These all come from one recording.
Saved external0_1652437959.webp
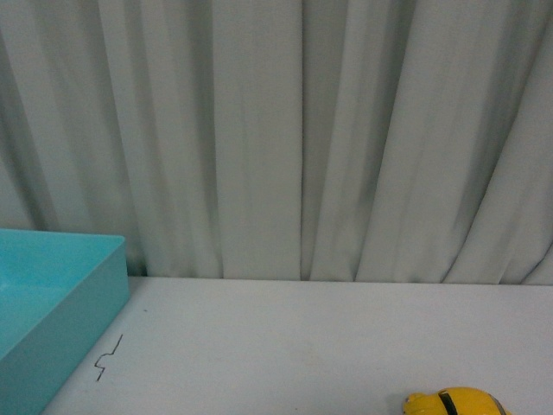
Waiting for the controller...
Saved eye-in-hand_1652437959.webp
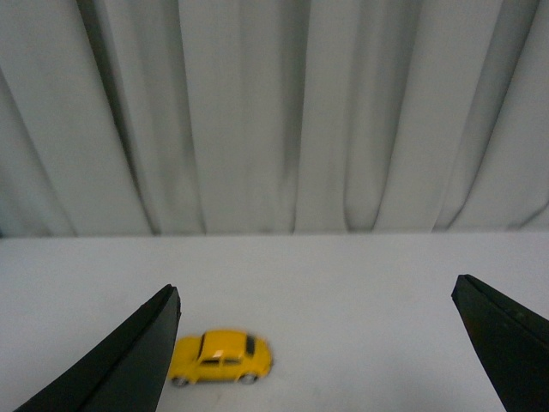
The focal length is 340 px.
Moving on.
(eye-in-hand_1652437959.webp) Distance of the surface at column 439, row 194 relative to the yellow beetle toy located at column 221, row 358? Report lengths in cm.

37.1 cm

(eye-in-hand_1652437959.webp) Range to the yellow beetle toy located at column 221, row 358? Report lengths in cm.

33.5 cm

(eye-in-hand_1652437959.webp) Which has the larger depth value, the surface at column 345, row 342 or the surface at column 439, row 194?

the surface at column 439, row 194

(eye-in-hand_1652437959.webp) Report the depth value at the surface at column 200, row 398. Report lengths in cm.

33.7 cm

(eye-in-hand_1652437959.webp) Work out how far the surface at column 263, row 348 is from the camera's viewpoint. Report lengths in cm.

35.8 cm

